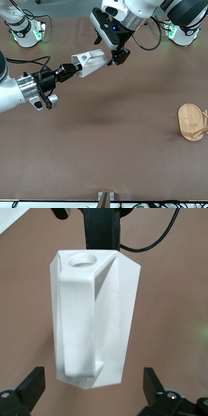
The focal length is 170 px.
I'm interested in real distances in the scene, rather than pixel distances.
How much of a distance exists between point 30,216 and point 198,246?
81.9 cm

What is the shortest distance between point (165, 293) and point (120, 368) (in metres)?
0.618

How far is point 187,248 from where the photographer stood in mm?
838

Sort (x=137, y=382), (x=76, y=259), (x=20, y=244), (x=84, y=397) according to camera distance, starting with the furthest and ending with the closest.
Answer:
(x=20, y=244), (x=137, y=382), (x=84, y=397), (x=76, y=259)

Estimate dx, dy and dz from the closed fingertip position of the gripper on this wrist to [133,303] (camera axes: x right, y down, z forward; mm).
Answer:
(44, -74, 31)

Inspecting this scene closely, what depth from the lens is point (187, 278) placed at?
784 mm

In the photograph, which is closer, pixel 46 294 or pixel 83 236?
pixel 46 294

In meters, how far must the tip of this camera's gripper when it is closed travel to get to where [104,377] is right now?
0.021

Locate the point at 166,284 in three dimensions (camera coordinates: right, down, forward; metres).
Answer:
(0.282, -0.125, 0.753)

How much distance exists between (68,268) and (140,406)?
1.959 ft

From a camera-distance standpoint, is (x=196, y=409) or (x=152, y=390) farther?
(x=152, y=390)

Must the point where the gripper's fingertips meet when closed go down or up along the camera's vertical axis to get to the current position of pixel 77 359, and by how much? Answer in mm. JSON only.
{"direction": "up", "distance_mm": 21}

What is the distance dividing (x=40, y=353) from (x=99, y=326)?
1.589ft

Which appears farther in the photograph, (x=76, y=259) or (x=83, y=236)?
(x=83, y=236)

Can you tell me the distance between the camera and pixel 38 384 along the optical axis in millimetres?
137

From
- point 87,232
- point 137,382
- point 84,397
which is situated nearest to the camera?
point 87,232

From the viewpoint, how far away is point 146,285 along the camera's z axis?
2.397 feet

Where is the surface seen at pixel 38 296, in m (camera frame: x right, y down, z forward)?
(-0.247, -0.057, 0.627)

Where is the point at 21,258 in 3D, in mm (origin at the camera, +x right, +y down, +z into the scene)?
(-322, -211, 658)

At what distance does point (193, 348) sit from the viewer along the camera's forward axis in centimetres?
69.0

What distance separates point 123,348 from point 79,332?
0.214 ft

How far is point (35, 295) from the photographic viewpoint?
24.68 inches

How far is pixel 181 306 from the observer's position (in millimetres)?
735

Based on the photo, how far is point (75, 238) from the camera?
73.0 cm

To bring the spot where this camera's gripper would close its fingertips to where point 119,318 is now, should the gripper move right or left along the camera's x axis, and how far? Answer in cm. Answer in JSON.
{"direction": "right", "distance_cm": 2.6}

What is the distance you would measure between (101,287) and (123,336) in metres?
0.064

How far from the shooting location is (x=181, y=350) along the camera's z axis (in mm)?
678
